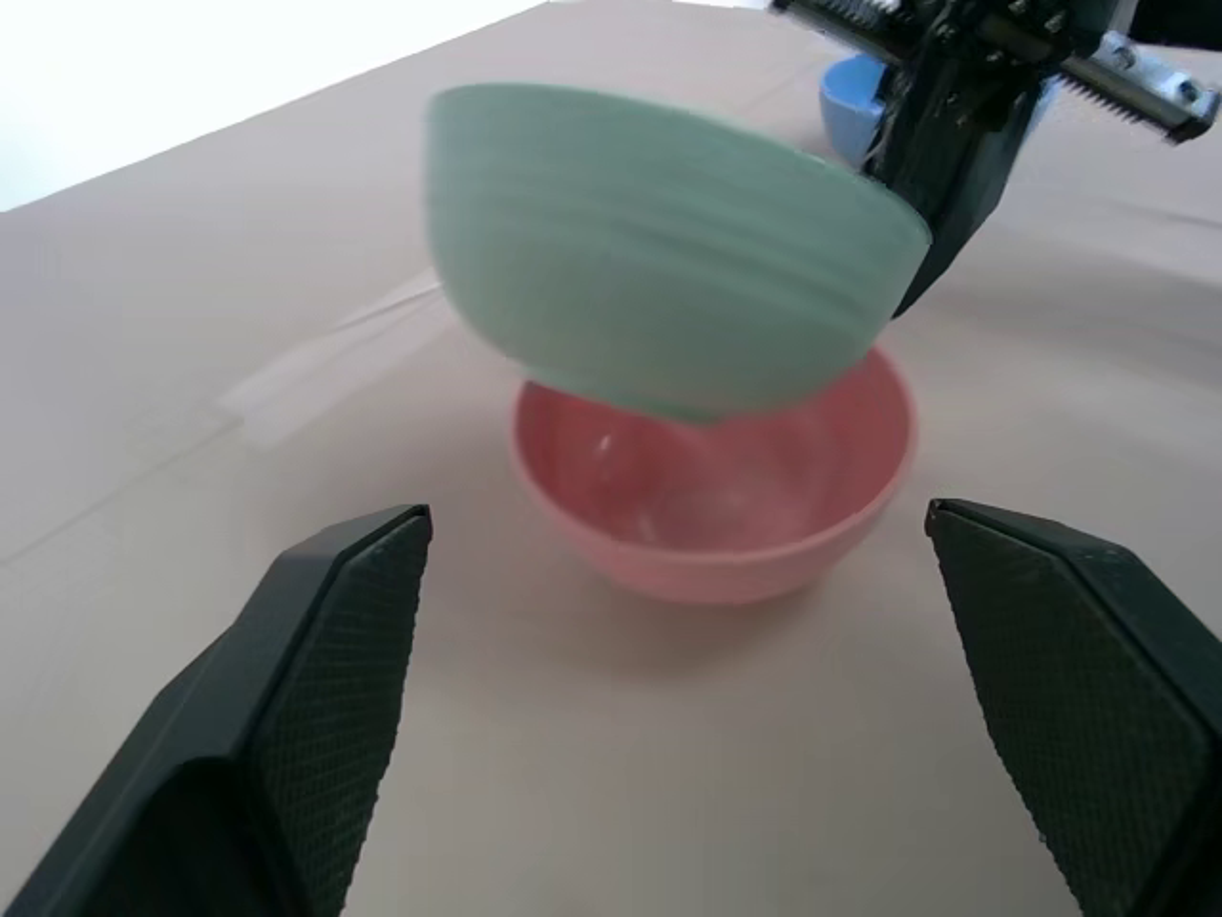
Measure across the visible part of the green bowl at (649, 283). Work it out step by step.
Actual span ≈ 6.8 cm
Edges: (616, 403), (696, 116)
Span in the image = sqrt((696 - 616)^2 + (403 - 116)^2) = 298 px
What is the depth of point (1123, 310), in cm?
35.3
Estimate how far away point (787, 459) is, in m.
0.29
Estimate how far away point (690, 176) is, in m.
0.15
